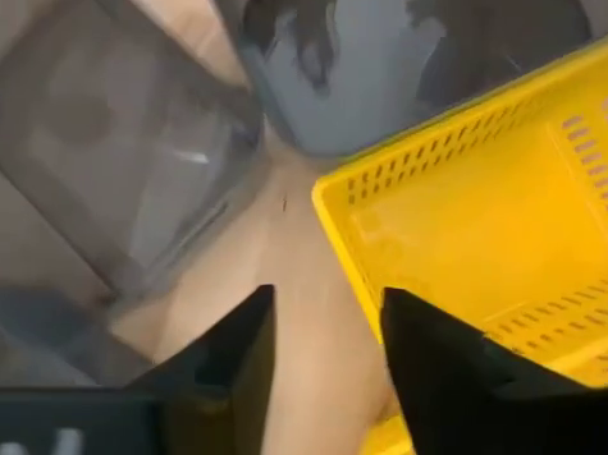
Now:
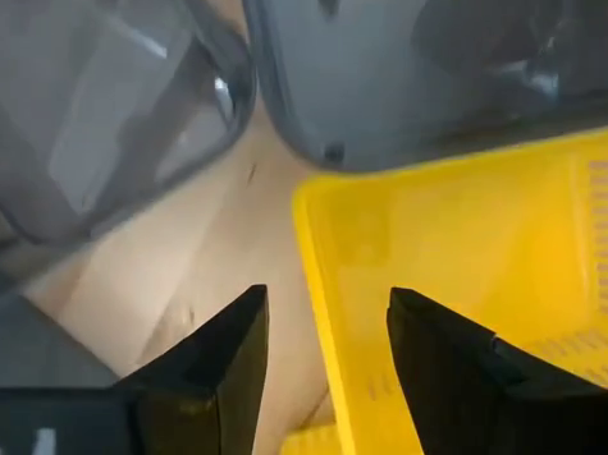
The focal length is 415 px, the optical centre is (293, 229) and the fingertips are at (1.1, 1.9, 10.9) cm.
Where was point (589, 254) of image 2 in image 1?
[596, 202]
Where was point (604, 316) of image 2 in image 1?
out of view
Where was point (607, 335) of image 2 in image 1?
out of view
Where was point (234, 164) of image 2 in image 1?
[269, 201]
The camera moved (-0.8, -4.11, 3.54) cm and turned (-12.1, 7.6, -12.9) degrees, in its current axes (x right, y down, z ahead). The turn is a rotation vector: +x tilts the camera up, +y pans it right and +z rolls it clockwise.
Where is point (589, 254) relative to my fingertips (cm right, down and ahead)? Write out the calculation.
In image 1: (596, 202)
Lens distortion: small
Without the rotation = (596, 202) rotated by (12.1, -7.6, 12.9) degrees = (531, 177)
Shift in y = 177 - 254 = -77 px
Pixels from centre = 177 - 229 = -52 px
Depth = (focal length * move down - pixels from centre * move ahead) / shift = (415 * (-4.11) - (-52) * 3.54) / (-77) = (-1705.65 - (-184.08)) / (-77) = -1521.57 / (-77) = 19.8 cm
Right of the camera ≈ 14.3 cm
Down from the camera ≈ 1.2 cm
Offset = (right, down, depth) - fingertips = (14.3, 1.2, 19.8) - (1.1, 1.9, 10.9) = (13.2, -0.7, 8.9) cm
If I closed now, would that point be between the fingertips? no
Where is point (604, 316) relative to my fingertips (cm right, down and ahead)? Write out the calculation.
In image 1: out of view, so can't triangulate
Estimated depth ≈ 20.6 cm
Right of the camera ≈ 15.7 cm
Down from the camera ≈ 4.4 cm
Offset = (right, down, depth) - fingertips = (15.7, 4.4, 20.6) - (1.1, 1.9, 10.9) = (14.6, 2.5, 9.7) cm
If I closed now, would that point be between the fingertips? no
